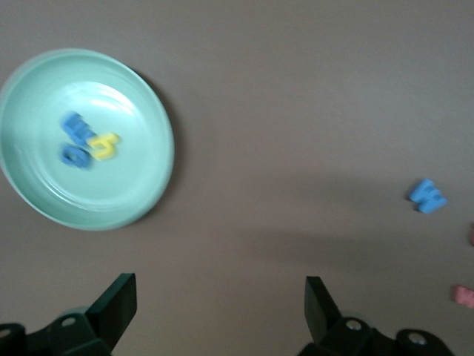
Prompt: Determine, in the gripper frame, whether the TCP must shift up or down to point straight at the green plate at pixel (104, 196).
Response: up

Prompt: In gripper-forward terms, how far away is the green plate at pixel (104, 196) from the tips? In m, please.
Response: 0.188 metres

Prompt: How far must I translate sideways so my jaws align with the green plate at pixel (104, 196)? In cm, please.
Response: 15.5 centimetres to the left

